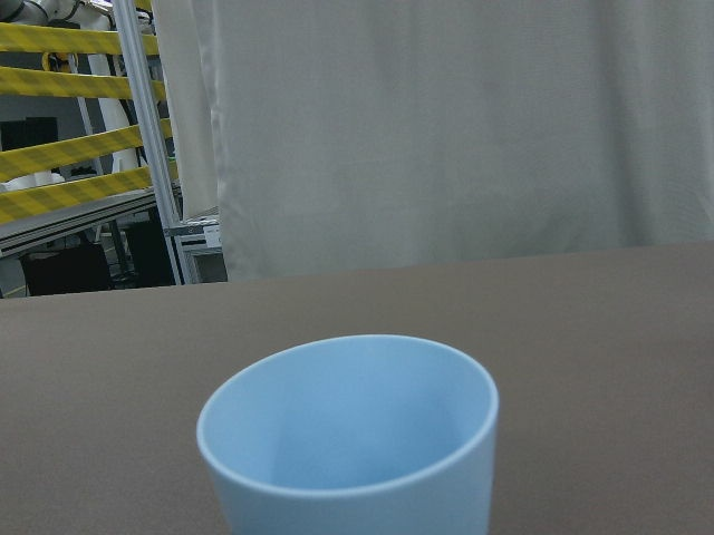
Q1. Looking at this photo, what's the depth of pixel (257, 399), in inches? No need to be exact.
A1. 8

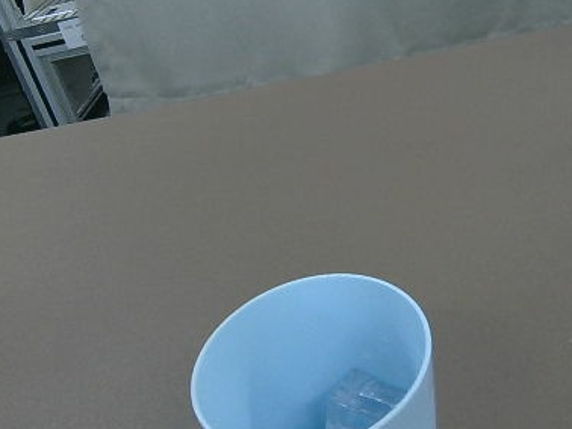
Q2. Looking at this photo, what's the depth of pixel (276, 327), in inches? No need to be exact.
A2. 10

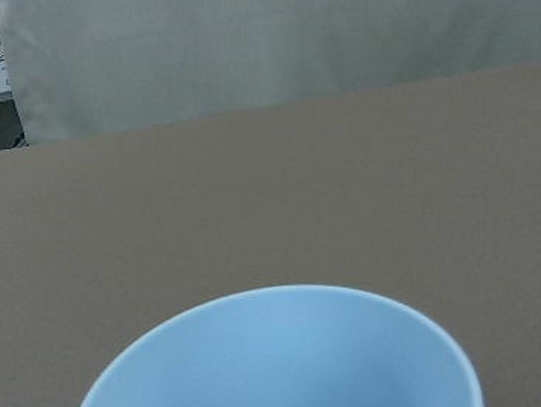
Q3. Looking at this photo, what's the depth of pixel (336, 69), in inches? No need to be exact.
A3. 44

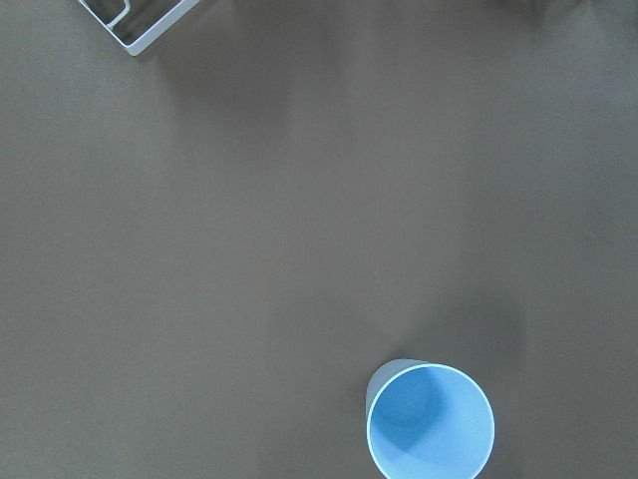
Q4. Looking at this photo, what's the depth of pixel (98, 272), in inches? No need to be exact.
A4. 14

